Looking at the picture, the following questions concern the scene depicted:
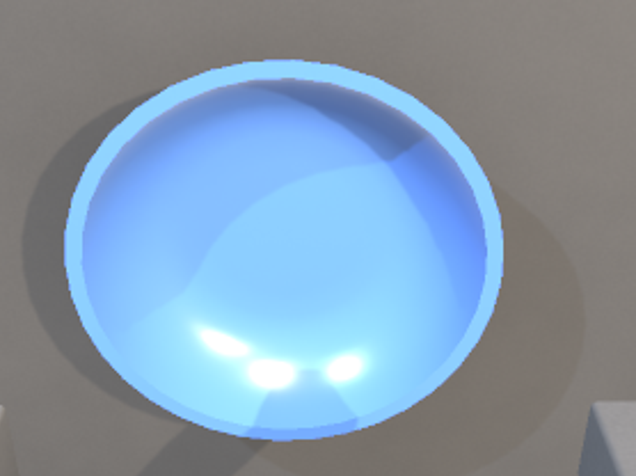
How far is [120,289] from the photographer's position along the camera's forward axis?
200 mm

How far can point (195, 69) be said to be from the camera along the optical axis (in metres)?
0.19

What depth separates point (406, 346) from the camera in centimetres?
20.8

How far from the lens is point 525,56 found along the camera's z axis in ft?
0.63

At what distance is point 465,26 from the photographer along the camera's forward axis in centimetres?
18.9

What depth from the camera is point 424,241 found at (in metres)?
0.20

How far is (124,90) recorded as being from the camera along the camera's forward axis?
0.637 feet

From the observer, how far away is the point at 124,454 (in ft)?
0.78
